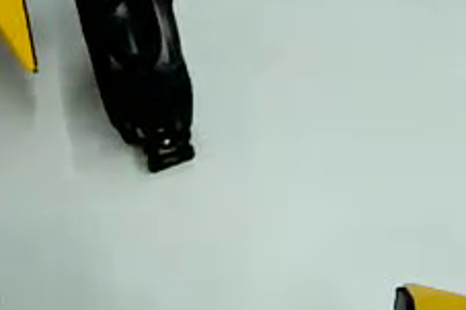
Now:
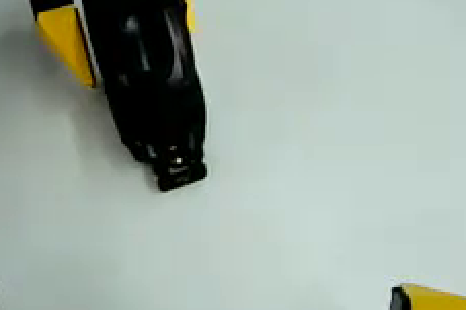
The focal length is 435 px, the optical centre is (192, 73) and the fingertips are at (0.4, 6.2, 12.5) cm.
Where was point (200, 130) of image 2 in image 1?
[186, 111]
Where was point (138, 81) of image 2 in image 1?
[127, 63]
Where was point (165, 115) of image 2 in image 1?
[152, 96]
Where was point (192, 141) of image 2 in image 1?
[179, 122]
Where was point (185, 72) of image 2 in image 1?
[172, 56]
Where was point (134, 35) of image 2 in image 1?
[123, 21]
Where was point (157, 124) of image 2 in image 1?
[145, 106]
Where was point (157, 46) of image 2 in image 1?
[144, 31]
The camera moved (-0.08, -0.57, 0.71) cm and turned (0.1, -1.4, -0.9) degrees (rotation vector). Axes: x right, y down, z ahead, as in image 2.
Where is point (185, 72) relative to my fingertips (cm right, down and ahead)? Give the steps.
Match in image 1: (172, 56)
Lens distortion: too large to triangulate
Estimated depth ≈ 19.6 cm
Right of the camera = (x - centre x) × depth / focal length = (185 - 192) × 19.6 / 435 = -0.3 cm
Down from the camera = (y - centre y) × depth / focal length = (72 - 73) × 19.6 / 435 = 0.0 cm
Offset = (right, down, depth) - fingertips = (-0.3, 0.0, 19.6) - (0.4, 6.2, 12.5) = (-0.7, -6.2, 7.1) cm
Would closing now pinch that exact spot? no
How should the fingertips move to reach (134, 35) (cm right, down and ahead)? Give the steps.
Match in image 1: (123, 21)
Lens distortion: too large to triangulate
Estimated depth ≈ 19.1 cm
Right of the camera = (x - centre x) × depth / focal length = (134 - 192) × 19.1 / 435 = -2.5 cm
Down from the camera = (y - centre y) × depth / focal length = (35 - 73) × 19.1 / 435 = -1.7 cm
Offset = (right, down, depth) - fingertips = (-2.5, -1.7, 19.1) - (0.4, 6.2, 12.5) = (-2.9, -7.9, 6.6) cm
Would closing now pinch that exact spot? no
